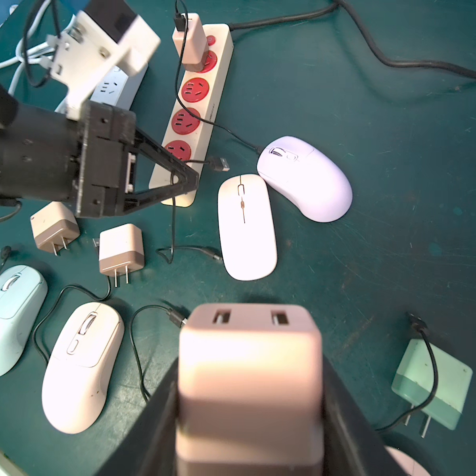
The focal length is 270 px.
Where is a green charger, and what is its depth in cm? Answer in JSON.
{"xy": [427, 382], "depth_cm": 21.1}
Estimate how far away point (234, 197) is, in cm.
29.7
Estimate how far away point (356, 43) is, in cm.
37.5
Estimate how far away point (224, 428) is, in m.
0.070
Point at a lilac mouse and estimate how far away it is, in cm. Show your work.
Position in the image: (308, 181)
Edge pixels: (268, 145), (346, 212)
Size in pixels = sqrt((346 - 268)**2 + (212 - 145)**2) = 103 px
Physical size ~ 11.2 cm
Distance = focal length * physical size / size in pixels = 270 * 11.2 / 103 = 29.4 cm
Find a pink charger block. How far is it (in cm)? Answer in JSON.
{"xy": [251, 354], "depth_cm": 7.1}
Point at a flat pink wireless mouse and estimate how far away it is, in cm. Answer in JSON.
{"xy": [246, 231], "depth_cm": 28.0}
